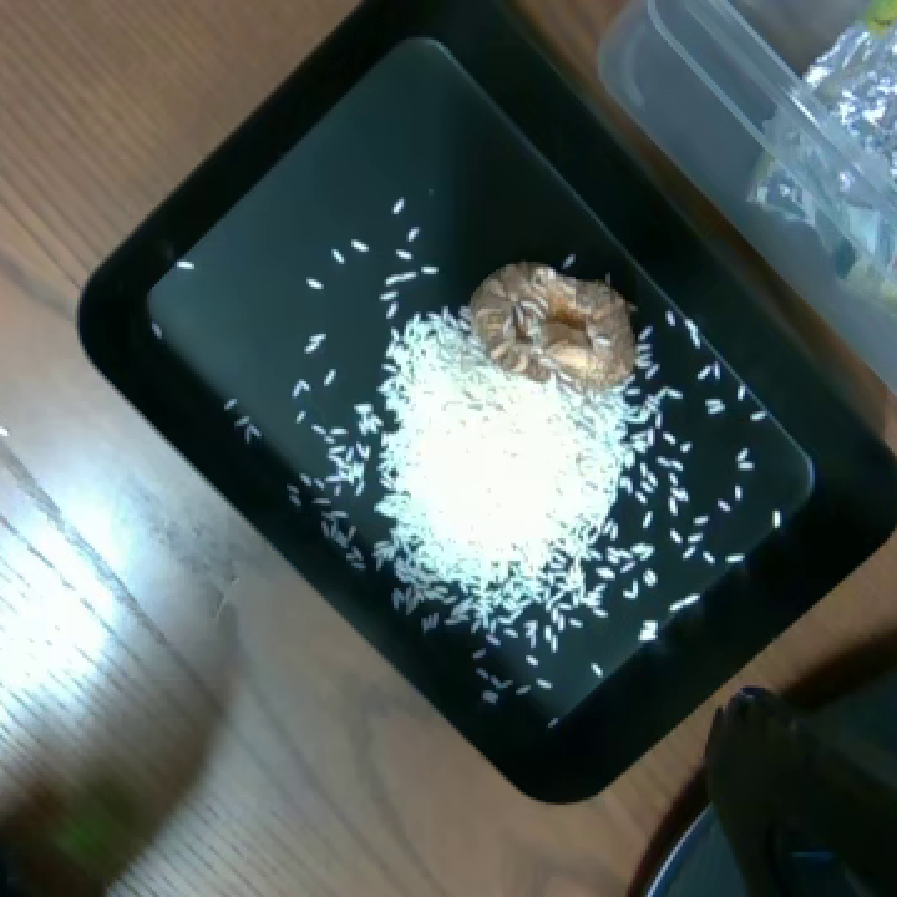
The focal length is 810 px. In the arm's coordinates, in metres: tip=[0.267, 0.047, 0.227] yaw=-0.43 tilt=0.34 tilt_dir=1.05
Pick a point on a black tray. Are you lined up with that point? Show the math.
Black tray: pixel (429, 120)
Where the gripper would land: (309, 466)
Error right in the image ≈ 0.045 m
Error up in the image ≈ 0.134 m
Image right, in the arm's axes = (cos(yaw), sin(yaw)) = (cos(-0.43), sin(-0.43)) = (0.909, -0.417)
Image up, in the arm's axes = (-sin(yaw), cos(yaw)) = (0.417, 0.909)
Move = error right · image right + error up · image up = 0.045 · (0.909, -0.417) + 0.134 · (0.417, 0.909) = (0.097, 0.103) m
Target = tip + move = (0.267, 0.047) + (0.097, 0.103) = (0.364, 0.150) m
Length of the move = √(0.097² + 0.103²) = 0.141 m
Lined up (within 0.02 m)? 0.141 ≥ 0.02, so no
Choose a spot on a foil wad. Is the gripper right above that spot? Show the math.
Foil wad: pixel (883, 78)
Where the gripper would land: (309, 466)
Error right in the image ≈ 0.205 m
Error up in the image ≈ 0.146 m
Image right, in the arm's axes = (cos(yaw), sin(yaw)) = (cos(-0.43), sin(-0.43)) = (0.909, -0.417)
Image up, in the arm's axes = (-sin(yaw), cos(yaw)) = (0.417, 0.909)
Move = error right · image right + error up · image up = 0.205 · (0.909, -0.417) + 0.146 · (0.417, 0.909) = (0.247, 0.047) m
Target = tip + move = (0.267, 0.047) + (0.247, 0.047) = (0.514, 0.094) m
Length of the move = √(0.247² + 0.047²) = 0.251 m
Lined up (within 0.02 m)? 0.251 ≥ 0.02, so no
